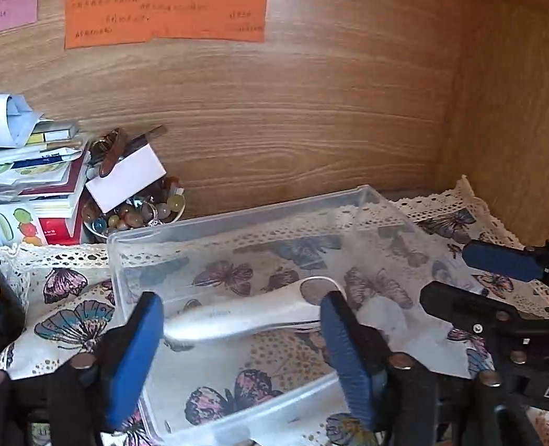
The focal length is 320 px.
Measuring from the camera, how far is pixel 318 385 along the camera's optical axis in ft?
0.495

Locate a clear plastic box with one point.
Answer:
[242, 221]

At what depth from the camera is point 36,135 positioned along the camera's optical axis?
0.746 ft

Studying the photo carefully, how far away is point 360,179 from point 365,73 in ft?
0.531

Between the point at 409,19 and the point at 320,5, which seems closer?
the point at 320,5

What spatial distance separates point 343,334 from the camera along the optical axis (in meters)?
0.094

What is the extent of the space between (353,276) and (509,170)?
276 mm

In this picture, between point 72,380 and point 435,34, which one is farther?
point 435,34

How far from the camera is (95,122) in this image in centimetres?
29.1

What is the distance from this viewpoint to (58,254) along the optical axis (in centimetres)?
23.9

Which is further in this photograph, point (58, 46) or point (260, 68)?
point (260, 68)

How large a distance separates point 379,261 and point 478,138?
0.254 metres

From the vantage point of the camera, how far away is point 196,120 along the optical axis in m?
0.336

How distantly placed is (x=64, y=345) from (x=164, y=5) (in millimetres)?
319

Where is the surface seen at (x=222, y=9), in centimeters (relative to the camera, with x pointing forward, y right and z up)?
(27.0, -4.8, 21.5)

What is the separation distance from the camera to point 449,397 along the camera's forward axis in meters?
0.066

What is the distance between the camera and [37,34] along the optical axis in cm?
20.9

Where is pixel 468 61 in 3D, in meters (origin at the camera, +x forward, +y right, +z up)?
(0.375, 0.298, 0.237)

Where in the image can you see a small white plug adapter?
(386, 316)
